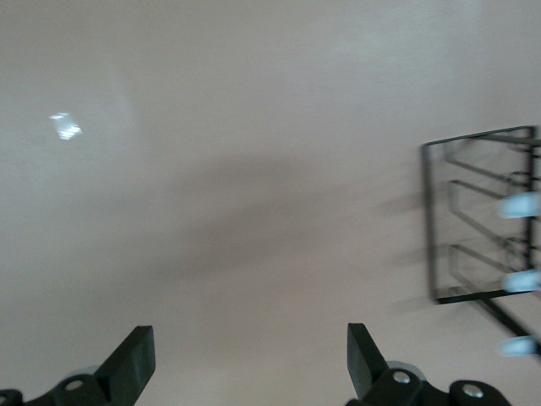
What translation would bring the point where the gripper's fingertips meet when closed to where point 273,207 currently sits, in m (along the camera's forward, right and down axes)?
(0.275, 0.011, -0.061)

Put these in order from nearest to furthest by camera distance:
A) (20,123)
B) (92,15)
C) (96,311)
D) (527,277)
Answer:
(92,15) → (20,123) → (527,277) → (96,311)

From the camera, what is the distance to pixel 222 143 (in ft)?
1.375

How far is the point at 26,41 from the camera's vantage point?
39.4 centimetres

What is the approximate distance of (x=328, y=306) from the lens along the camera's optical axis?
477 mm

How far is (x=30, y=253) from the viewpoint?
473 mm

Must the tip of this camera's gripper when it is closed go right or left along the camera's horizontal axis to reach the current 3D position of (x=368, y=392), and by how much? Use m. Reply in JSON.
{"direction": "right", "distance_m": 0.039}

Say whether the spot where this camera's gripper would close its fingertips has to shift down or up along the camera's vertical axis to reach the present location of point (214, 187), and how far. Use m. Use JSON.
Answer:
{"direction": "up", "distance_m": 0.088}

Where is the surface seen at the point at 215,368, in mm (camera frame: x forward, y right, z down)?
(516, -90, 256)

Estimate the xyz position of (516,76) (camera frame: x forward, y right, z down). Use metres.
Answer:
(0.382, 0.287, -0.153)

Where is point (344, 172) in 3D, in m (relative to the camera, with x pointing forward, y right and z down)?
(0.423, 0.092, -0.043)

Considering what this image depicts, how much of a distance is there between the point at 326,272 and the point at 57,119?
411 mm

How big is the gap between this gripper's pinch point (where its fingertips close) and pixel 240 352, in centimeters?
38.0

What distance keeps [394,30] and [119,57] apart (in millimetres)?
328

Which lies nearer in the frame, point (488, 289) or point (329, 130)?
point (329, 130)

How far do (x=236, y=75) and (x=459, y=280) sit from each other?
1.339ft

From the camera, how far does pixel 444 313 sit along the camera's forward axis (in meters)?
0.473

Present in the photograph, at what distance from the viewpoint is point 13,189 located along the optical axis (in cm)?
44.7

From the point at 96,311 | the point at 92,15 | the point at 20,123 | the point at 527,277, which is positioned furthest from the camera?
the point at 96,311

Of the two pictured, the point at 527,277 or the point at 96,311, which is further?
the point at 96,311

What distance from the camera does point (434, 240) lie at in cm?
44.3

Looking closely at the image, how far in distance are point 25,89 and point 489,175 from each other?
1.962ft

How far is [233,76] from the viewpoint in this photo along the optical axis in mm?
397

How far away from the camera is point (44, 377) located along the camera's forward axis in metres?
0.534

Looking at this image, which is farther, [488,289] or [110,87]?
[488,289]

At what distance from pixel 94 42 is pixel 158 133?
0.127 metres

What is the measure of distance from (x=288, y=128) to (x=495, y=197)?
0.932ft
